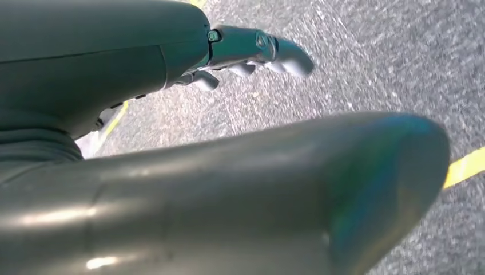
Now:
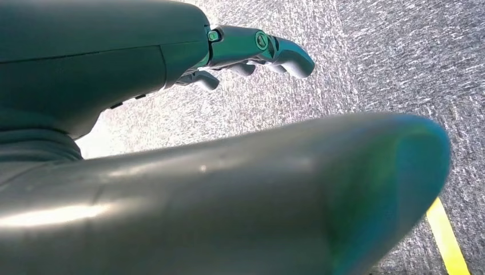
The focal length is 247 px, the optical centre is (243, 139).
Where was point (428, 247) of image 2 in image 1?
out of view
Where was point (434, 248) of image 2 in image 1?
out of view
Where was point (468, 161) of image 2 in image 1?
out of view
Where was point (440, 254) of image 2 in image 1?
out of view
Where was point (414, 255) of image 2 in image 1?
out of view
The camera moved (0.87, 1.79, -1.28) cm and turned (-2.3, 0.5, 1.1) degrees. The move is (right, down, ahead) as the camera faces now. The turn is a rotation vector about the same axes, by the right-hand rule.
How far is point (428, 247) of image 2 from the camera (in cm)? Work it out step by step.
In image 1: out of view, so can't triangulate
Depth: about 40.8 cm
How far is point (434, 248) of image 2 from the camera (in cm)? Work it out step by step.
In image 1: out of view, so can't triangulate
Depth: about 40.3 cm
